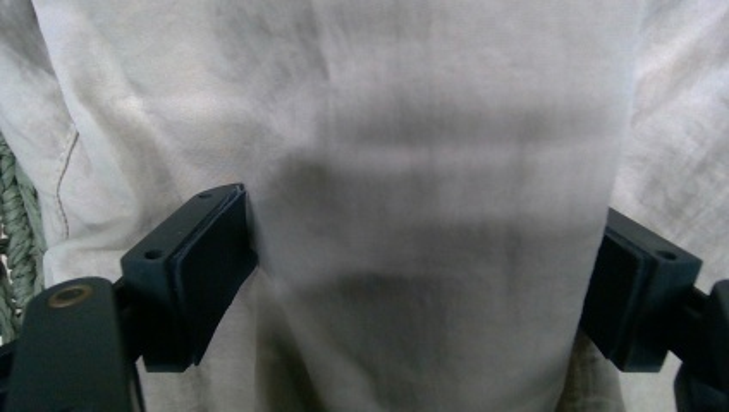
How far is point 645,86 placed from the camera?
0.10m

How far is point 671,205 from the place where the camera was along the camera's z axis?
4.29 inches

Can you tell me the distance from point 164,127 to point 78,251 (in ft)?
0.14

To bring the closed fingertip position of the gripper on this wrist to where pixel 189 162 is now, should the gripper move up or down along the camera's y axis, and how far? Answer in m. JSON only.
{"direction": "up", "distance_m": 0.019}

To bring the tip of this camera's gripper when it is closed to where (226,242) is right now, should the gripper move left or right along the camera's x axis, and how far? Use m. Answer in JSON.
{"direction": "left", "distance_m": 0.042}

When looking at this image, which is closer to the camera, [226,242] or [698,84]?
[226,242]

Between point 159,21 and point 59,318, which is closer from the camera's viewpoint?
point 59,318

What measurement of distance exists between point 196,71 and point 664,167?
0.449 feet

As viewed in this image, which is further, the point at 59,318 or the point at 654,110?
the point at 654,110

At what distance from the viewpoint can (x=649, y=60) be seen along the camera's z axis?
101mm

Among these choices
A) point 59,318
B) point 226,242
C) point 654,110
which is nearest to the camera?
point 59,318

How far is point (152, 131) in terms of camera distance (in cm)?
10.2

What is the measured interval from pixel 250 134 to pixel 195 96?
1.9cm

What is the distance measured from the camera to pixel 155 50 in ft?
0.34

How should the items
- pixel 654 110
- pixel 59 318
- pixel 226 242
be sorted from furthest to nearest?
pixel 654 110 > pixel 226 242 > pixel 59 318

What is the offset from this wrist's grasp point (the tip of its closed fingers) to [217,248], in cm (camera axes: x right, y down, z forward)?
(-4.3, 0.3, -3.0)

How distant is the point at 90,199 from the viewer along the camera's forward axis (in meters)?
0.10

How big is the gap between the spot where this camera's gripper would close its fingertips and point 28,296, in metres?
0.13

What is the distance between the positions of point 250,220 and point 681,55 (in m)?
0.13

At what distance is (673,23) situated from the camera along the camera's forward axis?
102 millimetres

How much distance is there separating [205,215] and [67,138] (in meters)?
0.05

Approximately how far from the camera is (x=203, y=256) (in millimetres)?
77

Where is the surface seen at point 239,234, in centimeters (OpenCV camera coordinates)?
(-3.1, 0.7, 9.3)

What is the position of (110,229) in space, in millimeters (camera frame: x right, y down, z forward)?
(-70, 7, 102)

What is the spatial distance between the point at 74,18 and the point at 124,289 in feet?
0.26

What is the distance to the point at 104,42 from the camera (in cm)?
10.0

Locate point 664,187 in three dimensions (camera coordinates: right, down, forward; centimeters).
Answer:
(8.9, -0.5, 10.9)
